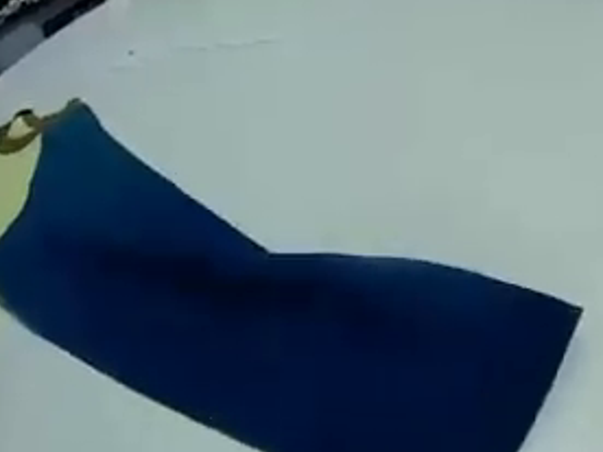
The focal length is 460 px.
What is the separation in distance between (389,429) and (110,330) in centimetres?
11.2

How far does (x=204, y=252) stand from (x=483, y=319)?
0.108 meters

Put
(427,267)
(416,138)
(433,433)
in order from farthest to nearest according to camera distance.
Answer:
(416,138) → (427,267) → (433,433)

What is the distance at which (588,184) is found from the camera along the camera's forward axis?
179mm

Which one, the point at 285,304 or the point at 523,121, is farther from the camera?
the point at 523,121

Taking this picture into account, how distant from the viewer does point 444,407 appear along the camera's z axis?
0.414ft

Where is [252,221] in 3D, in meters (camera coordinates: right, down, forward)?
(-0.019, -0.002, 0.181)

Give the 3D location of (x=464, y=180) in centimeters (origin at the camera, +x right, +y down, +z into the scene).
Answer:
(6.7, -2.0, 18.3)

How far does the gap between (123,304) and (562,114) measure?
0.222 meters

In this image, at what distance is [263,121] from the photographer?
0.685 feet

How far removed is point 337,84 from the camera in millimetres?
219

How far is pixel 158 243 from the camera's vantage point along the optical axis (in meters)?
0.189

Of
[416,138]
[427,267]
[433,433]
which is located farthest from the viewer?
[416,138]

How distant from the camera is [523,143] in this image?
7.61 inches

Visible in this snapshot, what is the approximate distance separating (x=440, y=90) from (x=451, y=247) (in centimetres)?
8.8

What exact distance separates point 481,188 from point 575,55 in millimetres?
133

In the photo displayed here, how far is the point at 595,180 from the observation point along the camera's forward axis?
18.0 centimetres

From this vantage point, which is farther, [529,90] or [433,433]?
[529,90]

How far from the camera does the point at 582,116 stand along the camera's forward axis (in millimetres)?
201

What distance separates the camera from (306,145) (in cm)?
19.9

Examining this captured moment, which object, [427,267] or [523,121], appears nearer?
[427,267]

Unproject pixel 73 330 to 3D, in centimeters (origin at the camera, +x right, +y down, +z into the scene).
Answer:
(-9.7, 3.9, 17.1)

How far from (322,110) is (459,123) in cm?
6.4
